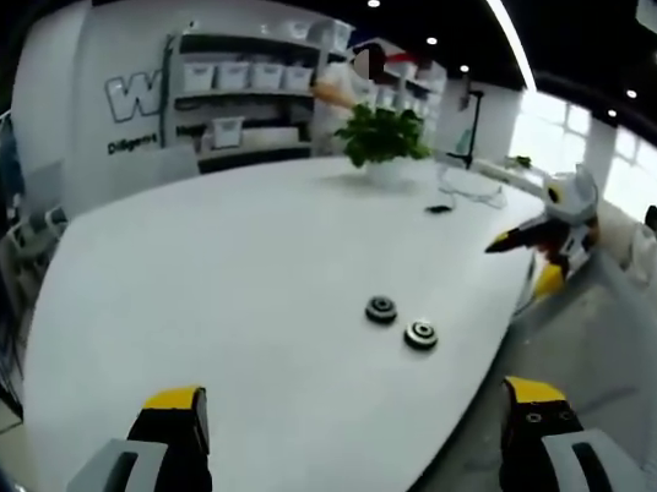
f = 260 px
Query: How far does the camera sit from the point at (x=521, y=83)? Measure in m. Format: JSON
Result: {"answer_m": 3.23}
Query: Depth estimate for the point at (x=479, y=125), please. Measure in m. Format: JSON
Result: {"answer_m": 4.12}
Query: For the point at (x=497, y=160) and the point at (x=432, y=309), whose distance to the camera is larger? Format: JSON
Result: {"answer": "point at (x=497, y=160)"}
Query: Where along the depth axis is the point at (x=337, y=331), counting from the camera? Measure in m. Format: JSON
Result: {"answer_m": 0.32}
Query: Which one is closer to the lens, the point at (x=541, y=140) or the point at (x=199, y=96), in this image? Format: JSON
Result: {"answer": "point at (x=199, y=96)"}
Query: Work out how far the point at (x=337, y=331) is from the point at (x=199, y=96). Measure in m. Format: JSON
Result: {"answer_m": 2.27}
Query: Can you measure the point at (x=432, y=309) to the point at (x=541, y=140)? Measure in m. Format: JSON
Result: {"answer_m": 5.25}
Query: Give the 3D distance separating the point at (x=479, y=125) and the point at (x=497, y=160). Measure in m. Format: JSON
Result: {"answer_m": 0.81}
